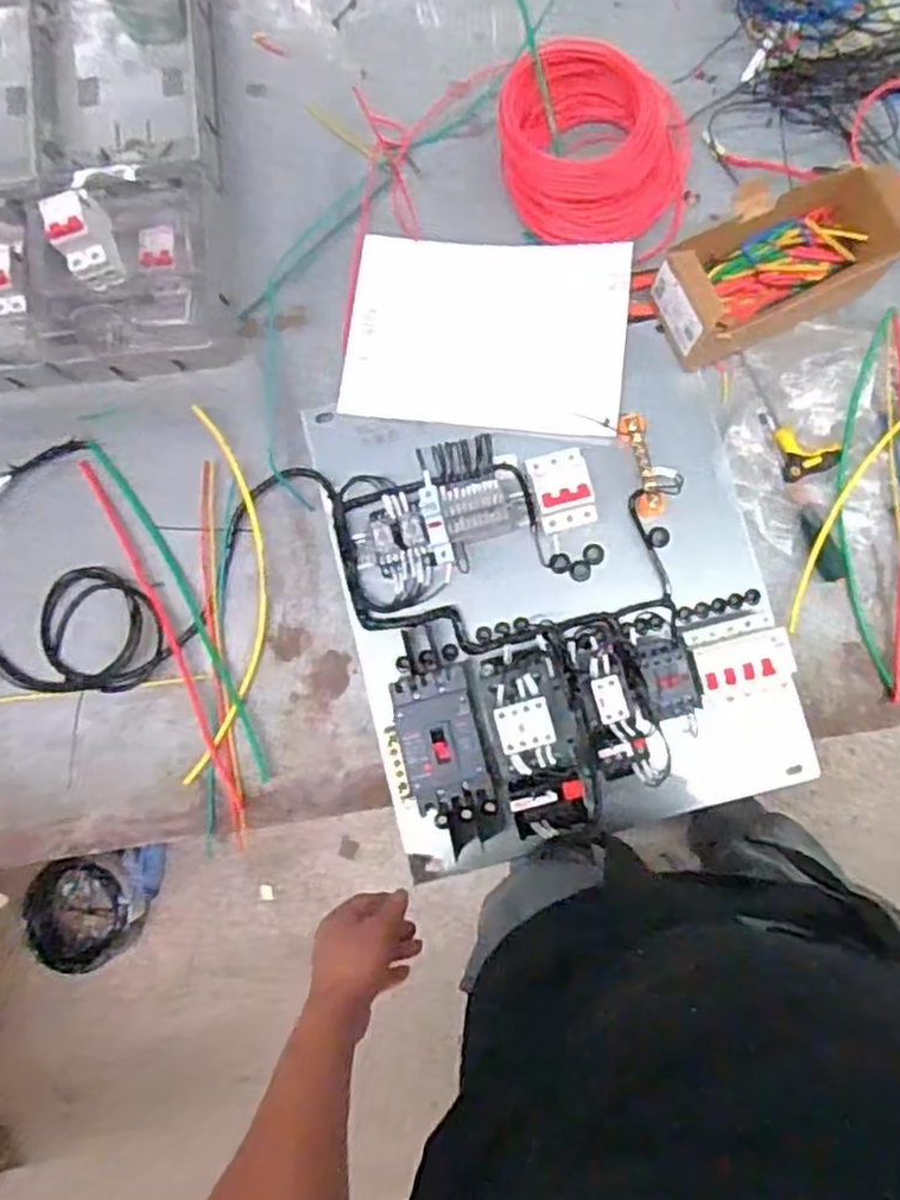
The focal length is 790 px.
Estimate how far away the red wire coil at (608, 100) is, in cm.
83.3
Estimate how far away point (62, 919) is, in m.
1.330
